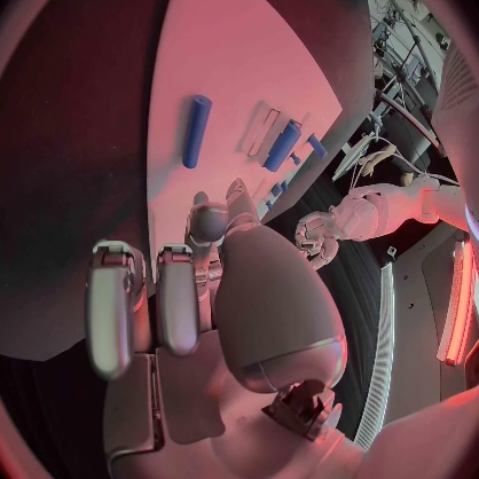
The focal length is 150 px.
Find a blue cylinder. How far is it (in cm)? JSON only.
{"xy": [201, 107], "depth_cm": 9.1}
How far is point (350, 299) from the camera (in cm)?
131.1
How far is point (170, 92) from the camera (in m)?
0.082
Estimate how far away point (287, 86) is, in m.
0.135
